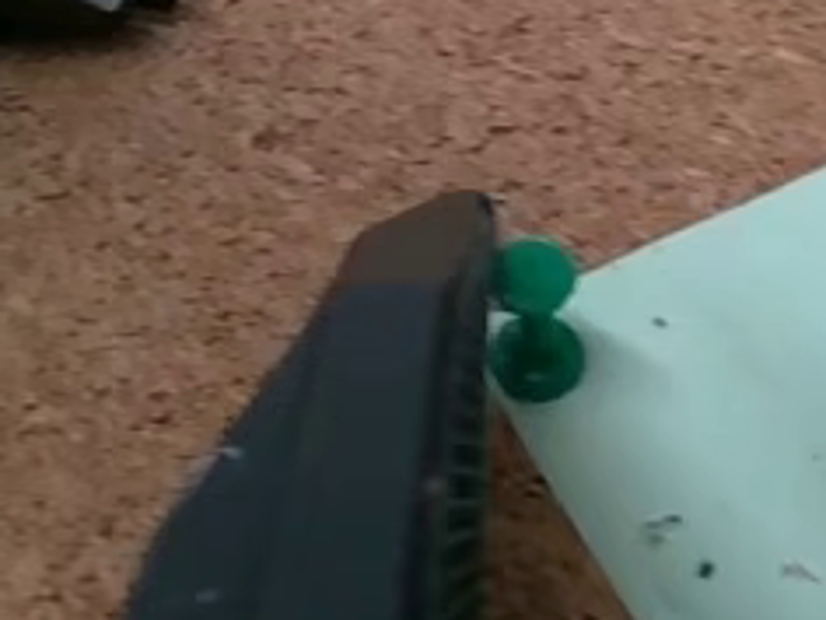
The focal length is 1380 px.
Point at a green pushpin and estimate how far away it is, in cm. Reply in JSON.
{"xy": [533, 281], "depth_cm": 10.1}
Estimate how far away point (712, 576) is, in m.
0.09
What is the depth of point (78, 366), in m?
0.11
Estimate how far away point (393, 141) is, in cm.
12.4
